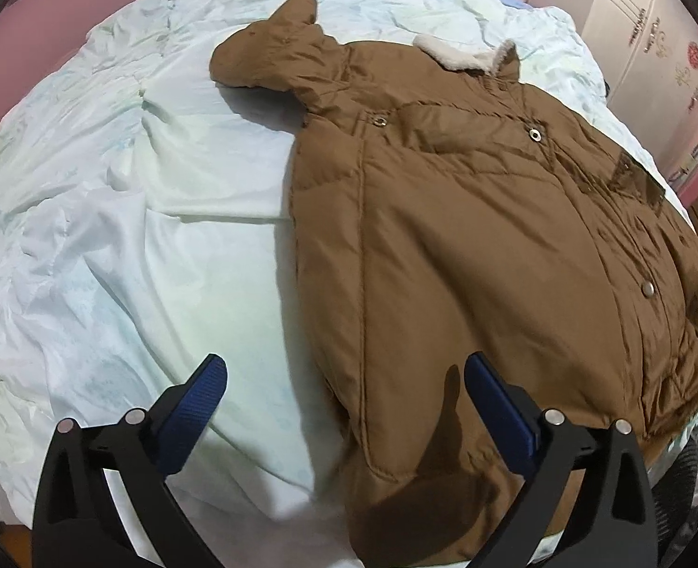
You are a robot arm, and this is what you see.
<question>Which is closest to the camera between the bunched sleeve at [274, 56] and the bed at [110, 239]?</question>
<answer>I'd say the bed.</answer>
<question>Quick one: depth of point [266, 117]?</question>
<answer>Approximately 10.7 inches.</answer>
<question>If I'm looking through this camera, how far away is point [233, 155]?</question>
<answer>Its depth is about 9.4 inches.</answer>
